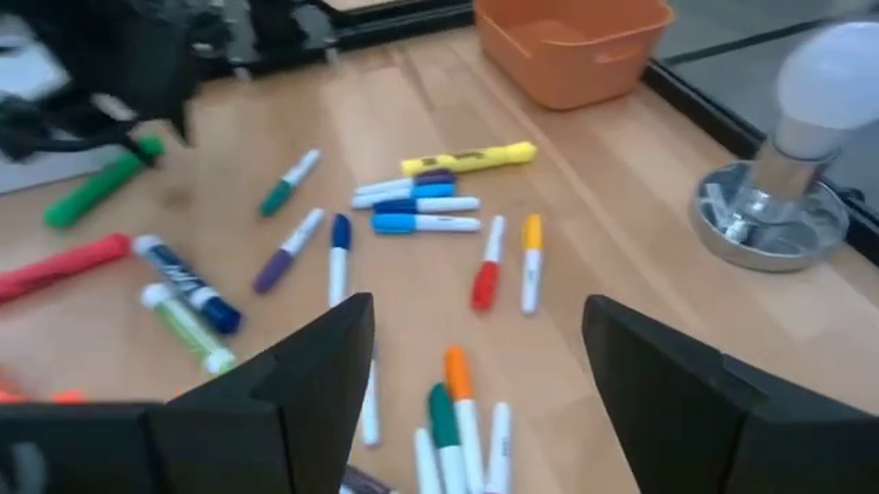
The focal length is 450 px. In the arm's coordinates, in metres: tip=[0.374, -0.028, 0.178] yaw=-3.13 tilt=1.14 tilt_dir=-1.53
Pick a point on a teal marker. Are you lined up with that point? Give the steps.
Teal marker: pixel (444, 427)
Where the gripper would land if it went straight down: below the image
Gap right in the image ≈ -0.014 m
Gap up in the image ≈ 0.042 m
Image right, in the arm's axes = (cos(yaw), sin(yaw)) = (cos(-3.13), sin(-3.13)) = (-1.000, -0.012)
Image up, in the arm's axes = (-sin(yaw), cos(yaw)) = (0.012, -1.000)
Move = gap right × image right + gap up × image up = -0.014 × (-1.000, -0.012) + 0.042 × (0.012, -1.000) = (0.015, -0.042) m
Goal = tip + move = (0.374, -0.028) + (0.015, -0.042) = (0.389, -0.070) m
Length of the move = √(0.015² + (-0.042)²) = 0.045 m
Lined up (within 0.02 m)? 0.045 ≥ 0.02, so no
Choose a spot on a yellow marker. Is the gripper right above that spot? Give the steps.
Yellow marker: pixel (471, 159)
Where the gripper would land if it went straight down: below the image
Gap right in the image ≈ 0.014 m
Gap up in the image ≈ 0.272 m
Image right, in the arm's axes = (cos(yaw), sin(yaw)) = (cos(-3.13), sin(-3.13)) = (-1.000, -0.012)
Image up, in the arm's axes = (-sin(yaw), cos(yaw)) = (0.012, -1.000)
Move = gap right × image right + gap up × image up = 0.014 × (-1.000, -0.012) + 0.272 × (0.012, -1.000) = (-0.011, -0.272) m
Goal = tip + move = (0.374, -0.028) + (-0.011, -0.272) = (0.363, -0.300) m
Length of the move = √((-0.011)² + (-0.272)²) = 0.272 m
Lined up (within 0.02 m)? 0.272 ≥ 0.02, so no
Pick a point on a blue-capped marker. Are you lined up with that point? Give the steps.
Blue-capped marker: pixel (392, 224)
Where the gripper would land if it went straight down: below the image
Gap right in the image ≈ -0.054 m
Gap up in the image ≈ 0.203 m
Image right, in the arm's axes = (cos(yaw), sin(yaw)) = (cos(-3.13), sin(-3.13)) = (-1.000, -0.012)
Image up, in the arm's axes = (-sin(yaw), cos(yaw)) = (0.012, -1.000)
Move = gap right × image right + gap up × image up = -0.054 × (-1.000, -0.012) + 0.203 × (0.012, -1.000) = (0.056, -0.202) m
Goal = tip + move = (0.374, -0.028) + (0.056, -0.202) = (0.430, -0.230) m
Length of the move = √(0.056² + (-0.202)²) = 0.210 m
Lined up (within 0.02 m)? 0.210 ≥ 0.02, so no
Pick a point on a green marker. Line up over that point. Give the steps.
Green marker: pixel (276, 198)
Where the gripper would land if it went straight down: below the image
Gap right in the image ≈ -0.156 m
Gap up in the image ≈ 0.237 m
Image right, in the arm's axes = (cos(yaw), sin(yaw)) = (cos(-3.13), sin(-3.13)) = (-1.000, -0.012)
Image up, in the arm's axes = (-sin(yaw), cos(yaw)) = (0.012, -1.000)
Move = gap right × image right + gap up × image up = -0.156 × (-1.000, -0.012) + 0.237 × (0.012, -1.000) = (0.159, -0.235) m
Goal = tip + move = (0.374, -0.028) + (0.159, -0.235) = (0.533, -0.263) m
Length of the move = √(0.159² + (-0.235)²) = 0.284 m
Lined up before the move (within 0.02 m)? 0.284 ≥ 0.02, so no
